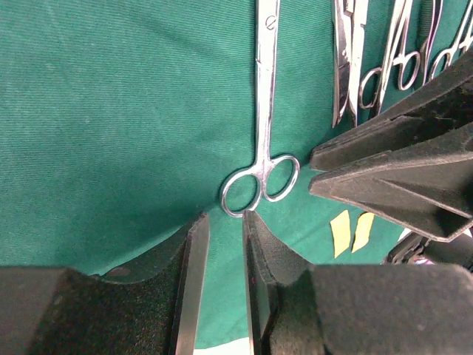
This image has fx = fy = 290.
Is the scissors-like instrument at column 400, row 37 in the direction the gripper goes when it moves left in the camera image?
no
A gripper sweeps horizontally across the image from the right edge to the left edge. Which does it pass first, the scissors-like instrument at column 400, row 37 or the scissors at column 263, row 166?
the scissors-like instrument
